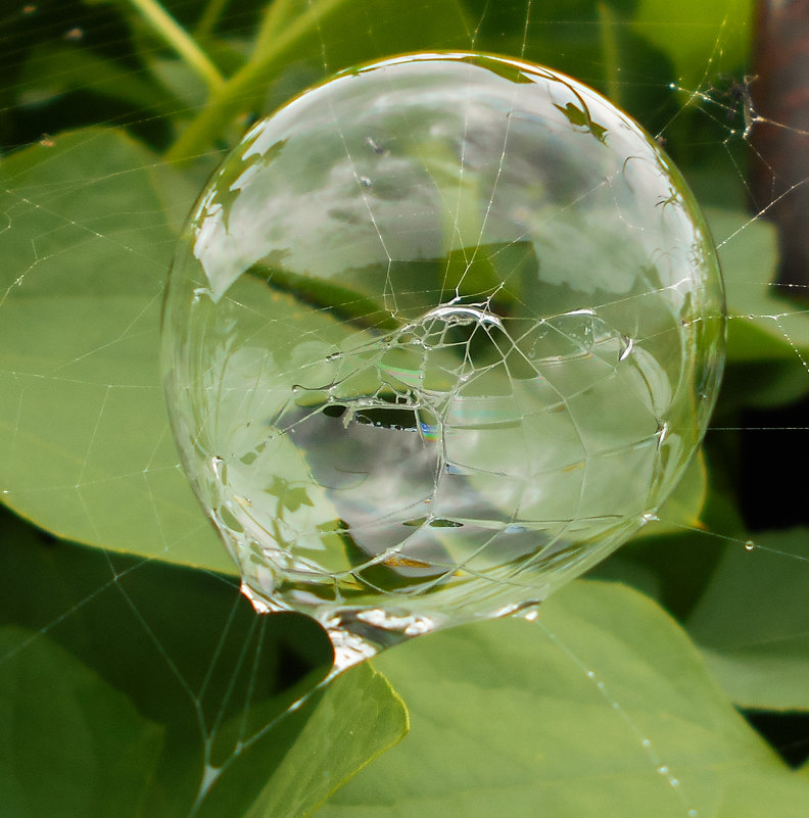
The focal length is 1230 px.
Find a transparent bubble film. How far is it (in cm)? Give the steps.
Location: (437, 343)
Edge pixels: (274, 609), (588, 90)
Size in pixels = √((588 - 274)² + (609 - 90)²) = 607 px
Physical size ≈ 5.1 cm
Distance from the camera = focal length · physical size / size in pixels = 1230 · 5.1 / 607 = 10.3 cm
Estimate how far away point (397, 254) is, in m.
0.098
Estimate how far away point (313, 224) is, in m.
0.099
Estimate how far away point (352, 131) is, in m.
0.101
